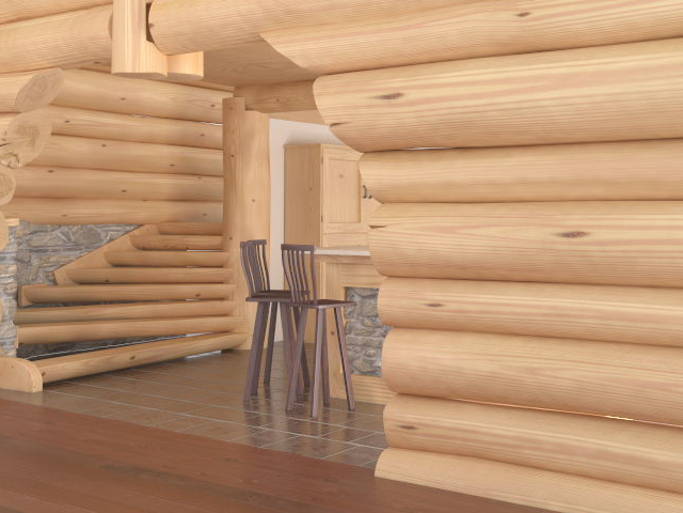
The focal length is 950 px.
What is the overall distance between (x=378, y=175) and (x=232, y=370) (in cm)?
431

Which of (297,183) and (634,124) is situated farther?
(297,183)

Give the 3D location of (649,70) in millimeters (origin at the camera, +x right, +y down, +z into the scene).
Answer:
(1545, -934, 4629)

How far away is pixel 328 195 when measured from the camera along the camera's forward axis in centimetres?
1145

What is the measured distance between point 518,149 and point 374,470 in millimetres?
2129

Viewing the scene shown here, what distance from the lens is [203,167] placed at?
40.2ft

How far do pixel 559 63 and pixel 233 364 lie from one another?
586 centimetres

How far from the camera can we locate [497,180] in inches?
210

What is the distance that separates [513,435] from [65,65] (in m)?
4.83

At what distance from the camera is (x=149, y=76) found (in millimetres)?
7210

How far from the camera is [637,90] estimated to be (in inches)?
183

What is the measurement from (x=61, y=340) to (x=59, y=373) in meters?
0.77

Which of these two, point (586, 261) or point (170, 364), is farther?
point (170, 364)

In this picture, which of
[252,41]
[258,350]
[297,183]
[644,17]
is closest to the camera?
[644,17]

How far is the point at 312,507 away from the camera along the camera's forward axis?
5126 mm

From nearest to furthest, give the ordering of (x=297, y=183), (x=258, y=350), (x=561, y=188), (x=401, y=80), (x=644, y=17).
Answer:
(x=644, y=17)
(x=561, y=188)
(x=401, y=80)
(x=258, y=350)
(x=297, y=183)

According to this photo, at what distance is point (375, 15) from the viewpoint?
19.1ft

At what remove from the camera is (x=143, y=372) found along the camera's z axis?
9498 millimetres

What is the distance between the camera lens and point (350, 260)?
7930mm

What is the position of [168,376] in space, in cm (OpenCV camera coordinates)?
(-165, 114, 924)

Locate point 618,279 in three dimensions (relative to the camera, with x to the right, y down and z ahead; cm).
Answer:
(145, 12, 489)

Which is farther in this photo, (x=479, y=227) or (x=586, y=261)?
(x=479, y=227)

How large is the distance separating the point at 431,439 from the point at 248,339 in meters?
5.71
